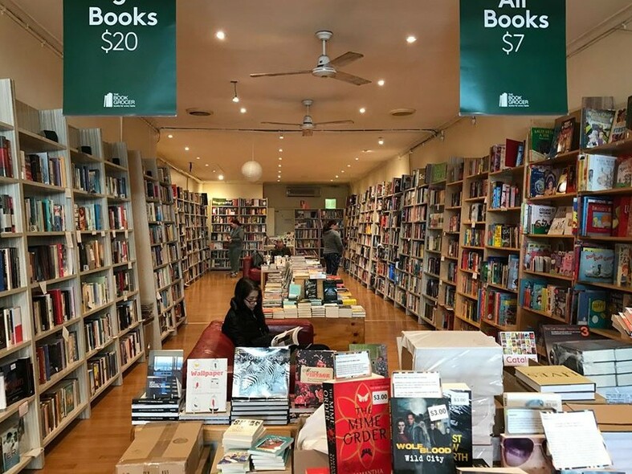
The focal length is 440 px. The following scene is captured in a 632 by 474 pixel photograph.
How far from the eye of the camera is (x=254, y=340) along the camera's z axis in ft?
12.5

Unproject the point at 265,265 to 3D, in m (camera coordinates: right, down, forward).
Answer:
(-0.92, 0.52, 7.95)

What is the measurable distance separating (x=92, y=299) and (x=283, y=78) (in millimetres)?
3040

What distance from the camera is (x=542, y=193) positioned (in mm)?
4271

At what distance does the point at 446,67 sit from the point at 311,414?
3.93m

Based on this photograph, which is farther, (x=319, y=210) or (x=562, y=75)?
(x=319, y=210)

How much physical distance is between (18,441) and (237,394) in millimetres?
1777

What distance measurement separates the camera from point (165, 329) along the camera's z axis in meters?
6.15

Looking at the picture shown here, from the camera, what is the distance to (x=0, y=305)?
2.84m

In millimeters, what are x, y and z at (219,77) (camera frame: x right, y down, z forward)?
(-1078, -1780, 4900)

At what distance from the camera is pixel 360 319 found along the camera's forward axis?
15.0ft

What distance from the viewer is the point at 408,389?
1.45m

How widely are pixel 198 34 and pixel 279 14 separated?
803 millimetres

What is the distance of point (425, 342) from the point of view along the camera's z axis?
1835 millimetres

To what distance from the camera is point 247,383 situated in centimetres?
220

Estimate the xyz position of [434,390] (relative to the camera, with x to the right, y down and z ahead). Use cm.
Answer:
(38, 50, 145)

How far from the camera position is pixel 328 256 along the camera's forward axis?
35.0 feet

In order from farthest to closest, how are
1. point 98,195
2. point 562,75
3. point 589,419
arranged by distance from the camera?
1. point 98,195
2. point 562,75
3. point 589,419

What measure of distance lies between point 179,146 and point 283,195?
8.11 meters

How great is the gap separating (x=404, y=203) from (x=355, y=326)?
4886mm

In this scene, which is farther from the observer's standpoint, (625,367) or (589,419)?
(625,367)

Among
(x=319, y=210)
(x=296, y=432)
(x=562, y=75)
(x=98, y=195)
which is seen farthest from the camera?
(x=319, y=210)

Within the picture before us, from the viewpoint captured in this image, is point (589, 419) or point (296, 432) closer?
point (589, 419)
